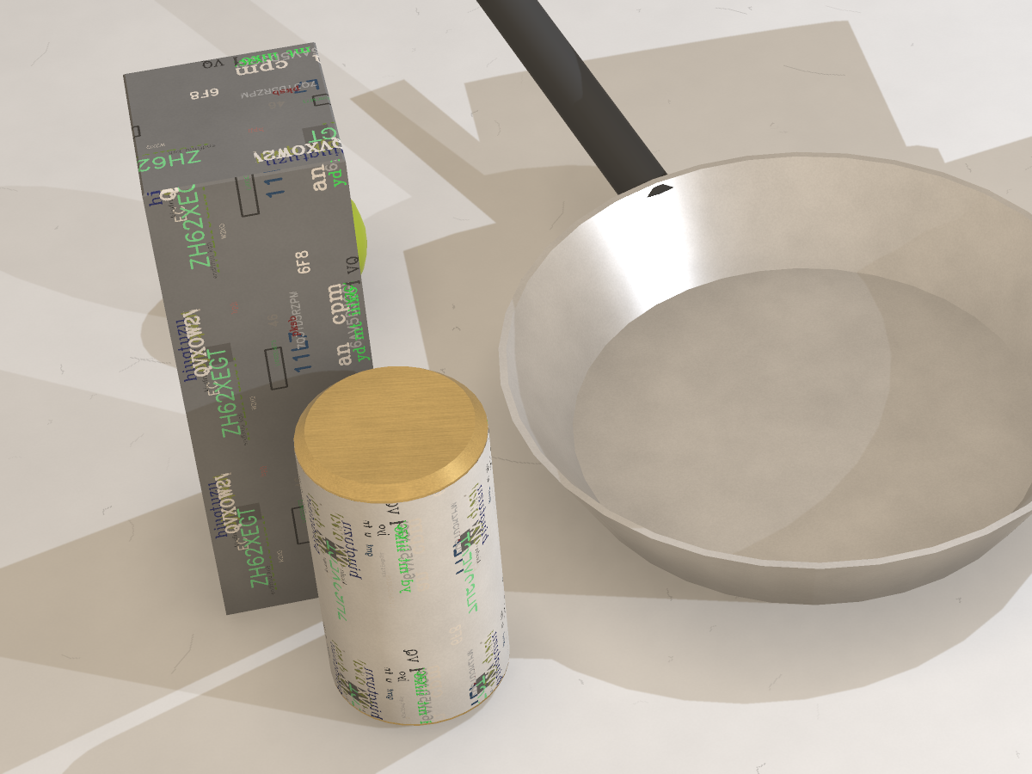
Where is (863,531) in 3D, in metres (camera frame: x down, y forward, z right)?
(0.055, 1.008, 0.132)

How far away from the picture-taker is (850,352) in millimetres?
1083

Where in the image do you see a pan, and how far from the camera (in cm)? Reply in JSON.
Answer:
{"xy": [775, 357], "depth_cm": 108.3}

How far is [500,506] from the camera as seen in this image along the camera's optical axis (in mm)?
1036

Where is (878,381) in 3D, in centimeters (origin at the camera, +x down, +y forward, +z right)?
(-0.2, 106.9, 14.6)

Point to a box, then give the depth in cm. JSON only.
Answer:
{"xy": [251, 289], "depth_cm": 90.0}

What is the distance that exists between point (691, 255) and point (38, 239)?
0.958 feet

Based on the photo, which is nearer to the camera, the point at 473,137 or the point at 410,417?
the point at 410,417

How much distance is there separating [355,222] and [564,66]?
0.121 m

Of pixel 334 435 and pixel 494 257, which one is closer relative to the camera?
pixel 334 435

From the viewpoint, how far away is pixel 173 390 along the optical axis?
1.097 meters

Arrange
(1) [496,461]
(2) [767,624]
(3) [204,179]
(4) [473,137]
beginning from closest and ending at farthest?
(3) [204,179]
(2) [767,624]
(1) [496,461]
(4) [473,137]

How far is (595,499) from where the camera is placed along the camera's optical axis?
1026 millimetres

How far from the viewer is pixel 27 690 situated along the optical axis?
981 mm

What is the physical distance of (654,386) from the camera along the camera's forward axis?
3.527 ft

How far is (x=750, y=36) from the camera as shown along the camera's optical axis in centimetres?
125.5

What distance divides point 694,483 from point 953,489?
9.9 centimetres

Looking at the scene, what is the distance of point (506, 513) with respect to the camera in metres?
1.033

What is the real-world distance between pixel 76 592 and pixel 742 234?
317mm
